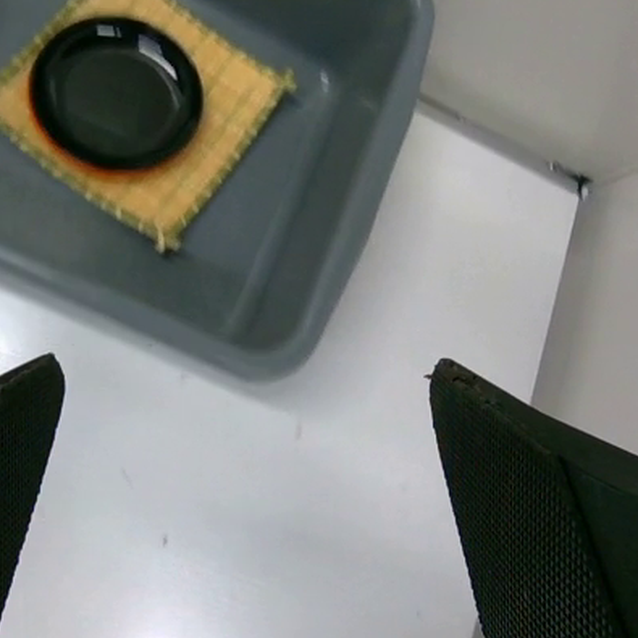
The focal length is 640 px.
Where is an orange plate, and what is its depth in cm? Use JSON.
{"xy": [41, 117], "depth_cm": 54.4}
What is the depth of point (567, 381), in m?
0.657
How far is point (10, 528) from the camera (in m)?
0.121
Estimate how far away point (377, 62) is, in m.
0.568
